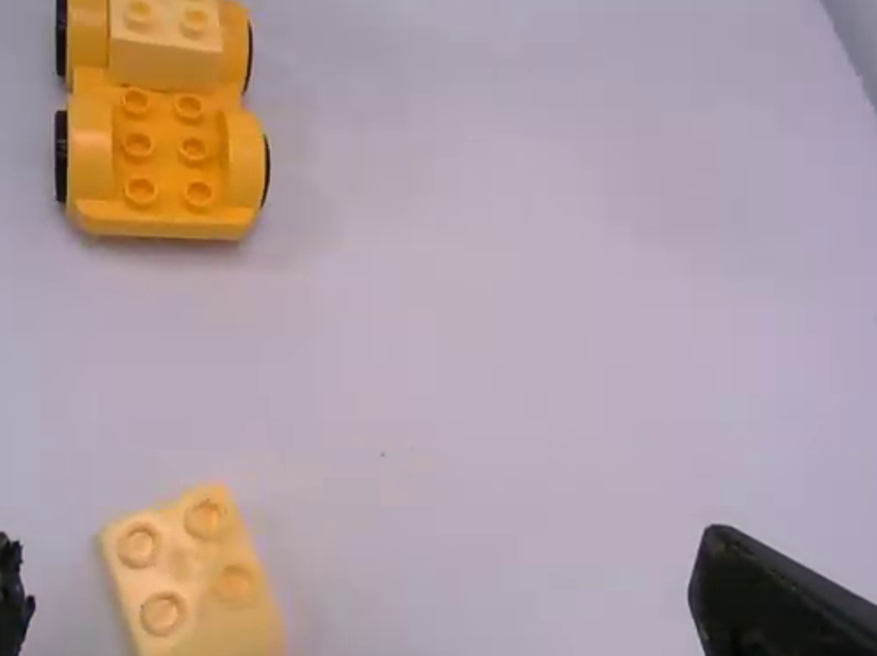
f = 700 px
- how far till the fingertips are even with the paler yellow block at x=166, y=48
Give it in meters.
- 0.143 m
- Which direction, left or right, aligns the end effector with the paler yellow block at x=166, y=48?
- Left
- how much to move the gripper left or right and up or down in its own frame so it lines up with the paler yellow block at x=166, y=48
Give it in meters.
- Left 0.056 m, up 0.056 m
